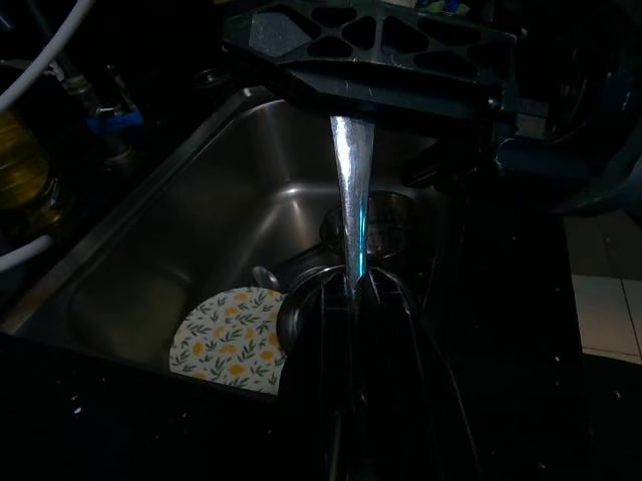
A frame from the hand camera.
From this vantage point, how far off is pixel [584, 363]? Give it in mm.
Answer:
It's roughly 215 mm from the lens.
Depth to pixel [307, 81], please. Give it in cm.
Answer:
Pixel [307, 81] sits about 8.8 cm away.
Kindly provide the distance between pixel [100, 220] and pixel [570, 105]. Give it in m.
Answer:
0.479 m or so.
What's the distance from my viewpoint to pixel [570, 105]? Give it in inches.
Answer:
About 4.2 in from the camera.
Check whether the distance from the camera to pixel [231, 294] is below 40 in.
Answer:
Yes
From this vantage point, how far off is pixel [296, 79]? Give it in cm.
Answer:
Close to 8.8 cm.
